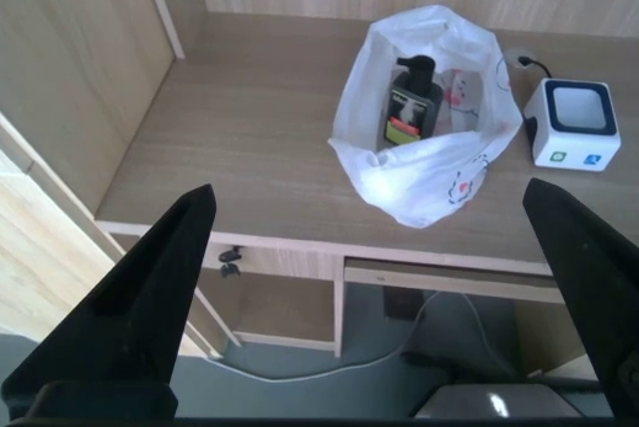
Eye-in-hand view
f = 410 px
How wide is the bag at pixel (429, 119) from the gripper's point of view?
22.0 cm
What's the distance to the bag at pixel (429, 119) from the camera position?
52.0 cm
